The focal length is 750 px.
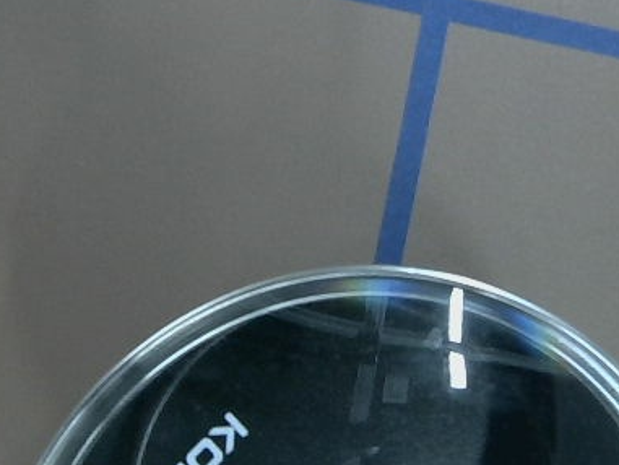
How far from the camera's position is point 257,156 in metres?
0.267

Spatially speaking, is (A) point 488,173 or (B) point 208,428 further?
(A) point 488,173

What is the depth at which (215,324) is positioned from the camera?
0.188m

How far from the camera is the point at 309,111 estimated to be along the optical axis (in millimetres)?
268

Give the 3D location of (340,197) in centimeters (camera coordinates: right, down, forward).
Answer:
(1.1, -1.2, 26.8)

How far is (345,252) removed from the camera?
26.8 cm

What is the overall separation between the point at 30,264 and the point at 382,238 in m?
0.123

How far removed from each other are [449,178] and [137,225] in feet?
0.366

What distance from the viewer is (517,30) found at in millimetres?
270

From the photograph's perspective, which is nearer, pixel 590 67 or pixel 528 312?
pixel 528 312

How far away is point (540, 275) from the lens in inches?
10.65

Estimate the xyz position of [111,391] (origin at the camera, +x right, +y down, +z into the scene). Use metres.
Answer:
(-0.047, 0.037, 0.181)

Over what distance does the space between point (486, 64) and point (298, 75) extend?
6.8 centimetres

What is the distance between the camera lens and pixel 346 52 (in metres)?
0.268

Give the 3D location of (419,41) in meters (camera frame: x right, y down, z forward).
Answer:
(0.040, -0.069, 0.269)

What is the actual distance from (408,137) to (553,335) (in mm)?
100

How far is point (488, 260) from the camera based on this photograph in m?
0.270

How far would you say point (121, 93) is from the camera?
26.6cm

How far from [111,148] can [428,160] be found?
11.2cm

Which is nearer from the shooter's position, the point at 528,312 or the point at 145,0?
the point at 528,312

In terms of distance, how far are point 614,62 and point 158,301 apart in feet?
0.610
